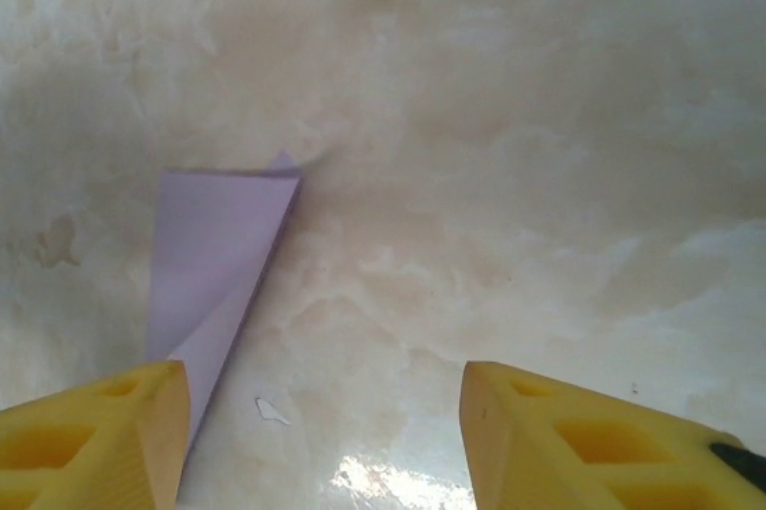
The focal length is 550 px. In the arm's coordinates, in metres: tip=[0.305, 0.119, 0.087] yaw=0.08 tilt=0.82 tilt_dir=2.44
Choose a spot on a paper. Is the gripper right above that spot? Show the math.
Paper: pixel (218, 219)
Where the gripper would land: (487, 326)
Gap right in the picture ≈ -0.109 m
Gap up in the picture ≈ 0.032 m
Picture right, in the arm's axes = (cos(yaw), sin(yaw)) = (cos(0.08), sin(0.08)) = (0.997, 0.080)
Picture up, in the arm's axes = (-sin(yaw), cos(yaw)) = (-0.080, 0.997)
Move = gap right × picture right + gap up × picture up = -0.109 × (0.997, 0.080) + 0.032 × (-0.080, 0.997) = (-0.111, 0.023) m
New position = tip + move = (0.305, 0.119) + (-0.111, 0.023) = (0.194, 0.142) m
Length of the move = √((-0.111)² + 0.023²) = 0.113 m
Lined up (within 0.02 m)? 0.113 ≥ 0.02, so no
